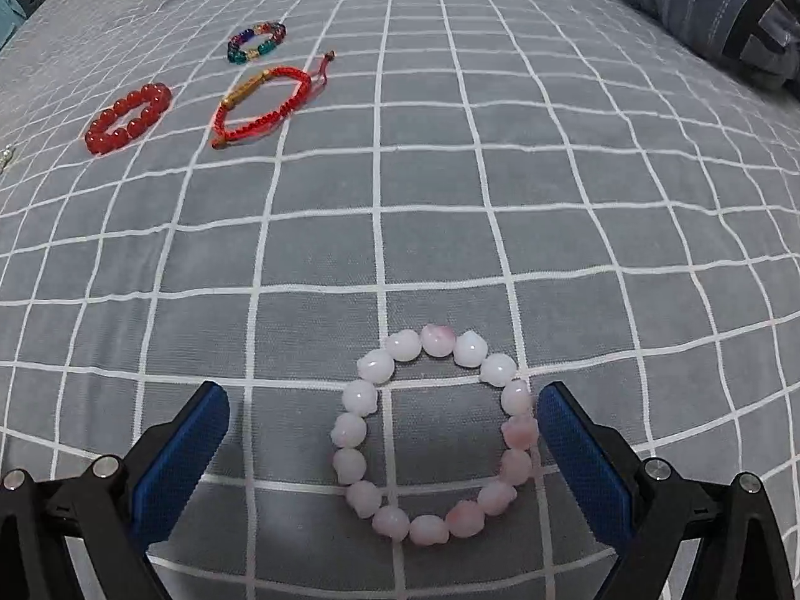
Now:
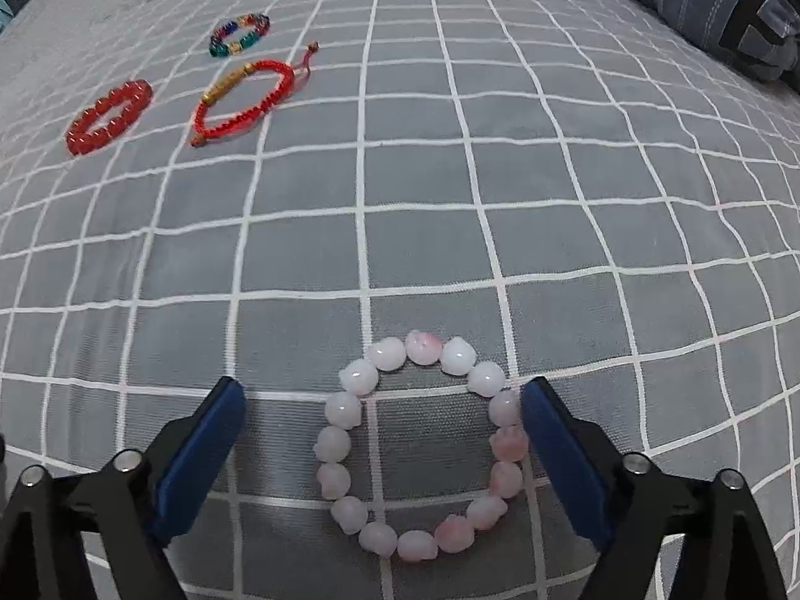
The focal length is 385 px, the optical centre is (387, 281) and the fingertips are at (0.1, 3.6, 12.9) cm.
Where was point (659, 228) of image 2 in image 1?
[661, 230]
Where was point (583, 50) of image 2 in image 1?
[589, 60]
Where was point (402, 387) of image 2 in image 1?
[416, 377]
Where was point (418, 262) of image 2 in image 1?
[432, 259]
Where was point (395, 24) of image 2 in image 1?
[408, 35]
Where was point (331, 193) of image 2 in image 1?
[349, 194]
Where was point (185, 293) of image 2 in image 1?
[206, 286]
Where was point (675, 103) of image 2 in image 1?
[677, 111]
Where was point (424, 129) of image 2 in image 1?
[437, 135]
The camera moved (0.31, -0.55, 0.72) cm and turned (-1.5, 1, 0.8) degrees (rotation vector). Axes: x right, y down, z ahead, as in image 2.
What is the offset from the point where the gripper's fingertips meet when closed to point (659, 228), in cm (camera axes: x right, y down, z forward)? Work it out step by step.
Match in image 1: (661, 230)
Lens distortion: large, but it has little effect on this depth
Corrected for the turn = (661, 230) rotated by (1.5, -1, -0.8) degrees = (651, 217)
Disparity in y = 217 − 228 = -11 px
Pixels from centre = 217 − 281 = -64 px
Depth = (focal length × move down − pixels from centre × move ahead) ÷ disparity = (385 × (-0.55) − (-64) × 0.72) ÷ (-11) = (-211.75 − (-46.08)) ÷ (-11) = -165.67 ÷ (-11) = 15.1 cm
Right of the camera ≈ 13.2 cm
Down from the camera ≈ -2.6 cm
From the fingertips = (right, down, depth) − fingertips = (13.2, -2.6, 15.1) − (0.1, 3.6, 12.9) = (13.1, -6.2, 2.2) cm
Is that point where the fingertips would close? no
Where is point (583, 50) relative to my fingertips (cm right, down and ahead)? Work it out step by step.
Match in image 1: (589, 60)
Lens distortion: too large to triangulate
Depth by eye ≈ 21.3 cm
Right of the camera ≈ 14.1 cm
Down from the camera ≈ -16.6 cm
From the fingertips = (right, down, depth) − fingertips = (14.1, -16.6, 21.3) − (0.1, 3.6, 12.9) = (14.0, -20.2, 8.4) cm
Is that point where the fingertips would close? no
